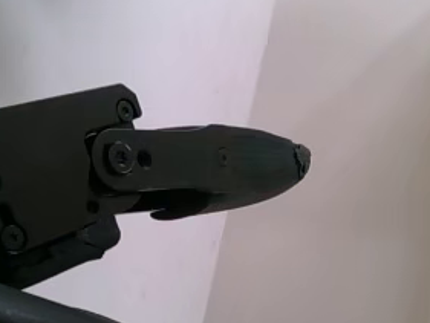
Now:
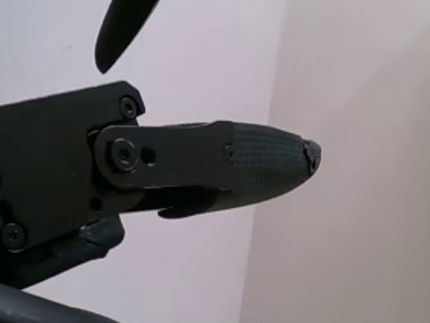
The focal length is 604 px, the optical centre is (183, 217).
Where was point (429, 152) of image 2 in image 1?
[411, 144]
